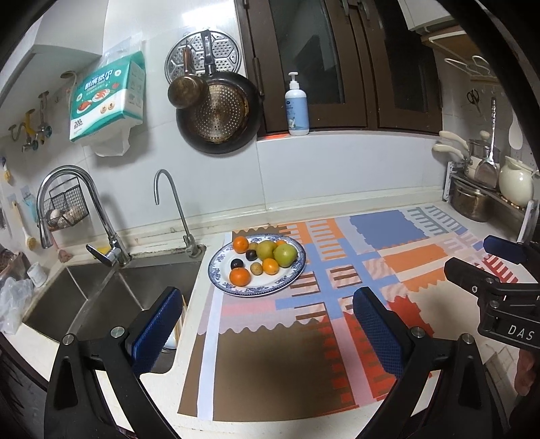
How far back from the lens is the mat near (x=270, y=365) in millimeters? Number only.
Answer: 251
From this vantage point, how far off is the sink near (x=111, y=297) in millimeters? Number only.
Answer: 427
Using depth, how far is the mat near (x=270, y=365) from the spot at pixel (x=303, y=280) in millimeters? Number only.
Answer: 187
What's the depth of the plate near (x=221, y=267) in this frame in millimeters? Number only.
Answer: 459
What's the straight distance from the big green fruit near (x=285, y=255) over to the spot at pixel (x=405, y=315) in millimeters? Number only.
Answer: 262
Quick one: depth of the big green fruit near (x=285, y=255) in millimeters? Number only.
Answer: 418
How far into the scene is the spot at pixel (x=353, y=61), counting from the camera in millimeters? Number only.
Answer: 456
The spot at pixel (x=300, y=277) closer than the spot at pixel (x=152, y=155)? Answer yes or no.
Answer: yes
